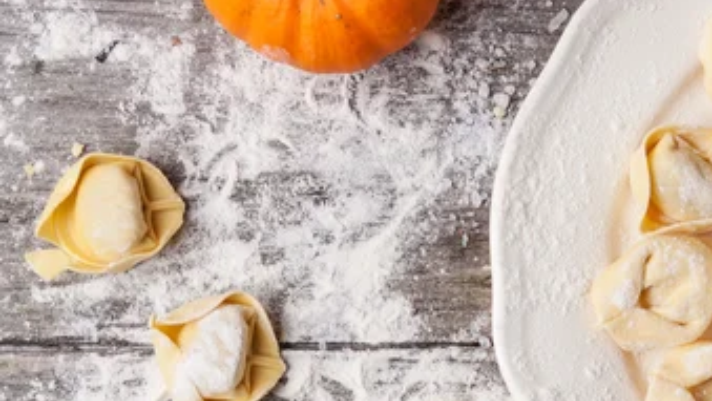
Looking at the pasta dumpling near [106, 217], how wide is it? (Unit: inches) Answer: 2.2
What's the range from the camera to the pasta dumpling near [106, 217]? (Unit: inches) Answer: 26.2
